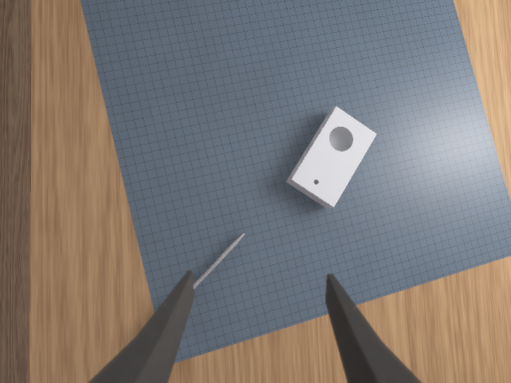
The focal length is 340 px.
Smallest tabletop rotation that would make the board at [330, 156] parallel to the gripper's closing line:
59 deg
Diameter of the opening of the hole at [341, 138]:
1.0 inches
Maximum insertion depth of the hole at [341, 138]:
0.5 inches
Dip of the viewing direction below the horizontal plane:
80 deg
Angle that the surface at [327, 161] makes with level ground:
0 deg
